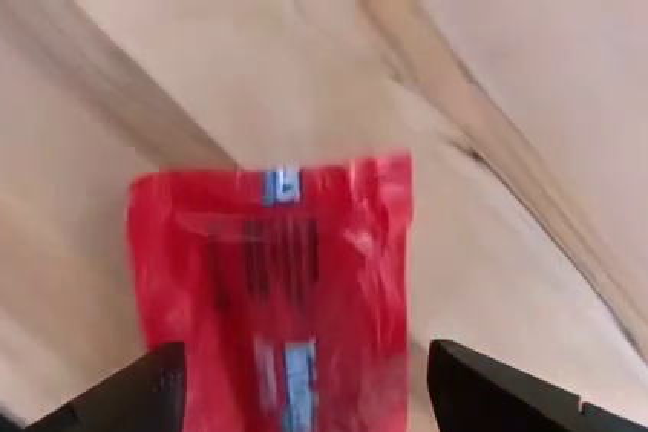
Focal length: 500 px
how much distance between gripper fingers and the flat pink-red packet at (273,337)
0.011m
